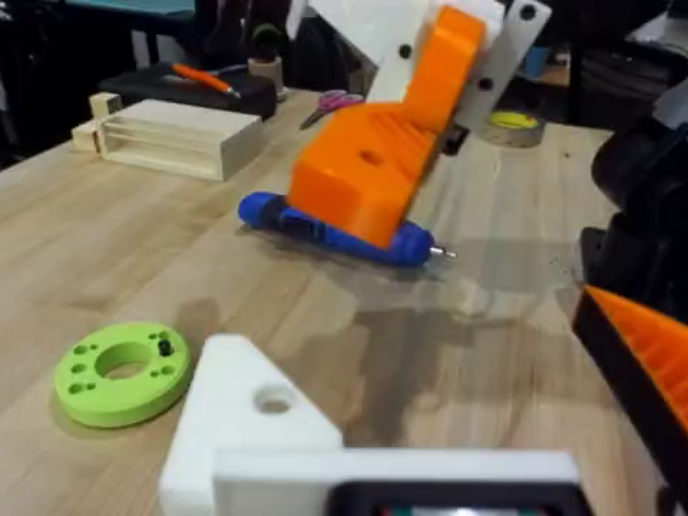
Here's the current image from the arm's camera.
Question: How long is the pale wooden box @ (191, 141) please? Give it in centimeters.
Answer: 21.0

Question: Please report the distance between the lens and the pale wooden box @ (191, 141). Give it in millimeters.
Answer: 650

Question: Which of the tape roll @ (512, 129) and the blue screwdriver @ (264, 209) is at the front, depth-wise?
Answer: blue screwdriver

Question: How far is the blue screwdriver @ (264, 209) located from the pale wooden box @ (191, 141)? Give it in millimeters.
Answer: 184

